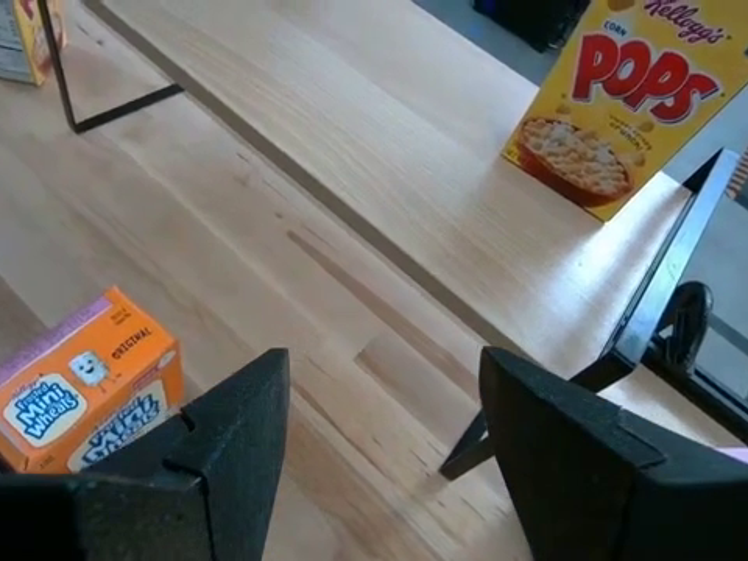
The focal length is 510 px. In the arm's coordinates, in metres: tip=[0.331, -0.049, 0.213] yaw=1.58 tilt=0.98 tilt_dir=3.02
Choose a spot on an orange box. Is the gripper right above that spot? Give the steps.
Orange box: at (86, 390)
Where the gripper would land: (287, 535)
Offset right in the picture ≈ -0.092 m
Offset up in the picture ≈ 0.030 m
Picture right, in the arm's axes = (cos(yaw), sin(yaw)) = (cos(1.58), sin(1.58)) = (-0.009, 1.000)
Picture up, in the arm's axes = (-sin(yaw), cos(yaw)) = (-1.000, -0.009)
Move = offset right × picture right + offset up × picture up = -0.092 × (-0.009, 1.000) + 0.030 × (-1.000, -0.009) = (-0.029, -0.092) m
Goal = tip + move = (0.331, -0.049) + (-0.029, -0.092) = (0.302, -0.141) m
Distance to move = √((-0.029)² + (-0.092)²) = 0.096 m
Lined up (within 0.02 m)? 0.096 ≥ 0.02, so no
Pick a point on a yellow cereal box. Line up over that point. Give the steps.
Yellow cereal box: at (661, 56)
Where the gripper would land: (287, 535)
Offset right in the picture ≈ 0.131 m
Offset up in the picture ≈ 0.160 m
Picture right, in the arm's axes = (cos(yaw), sin(yaw)) = (cos(1.58), sin(1.58)) = (-0.009, 1.000)
Picture up, in the arm's axes = (-sin(yaw), cos(yaw)) = (-1.000, -0.009)
Move = offset right × picture right + offset up × picture up = 0.131 × (-0.009, 1.000) + 0.160 × (-1.000, -0.009) = (-0.161, 0.130) m
Goal = tip + move = (0.331, -0.049) + (-0.161, 0.130) = (0.170, 0.081) m
Distance to move = √((-0.161)² + 0.130²) = 0.207 m
Lined up to begin with (within 0.02 m)? 0.207 ≥ 0.02, so no
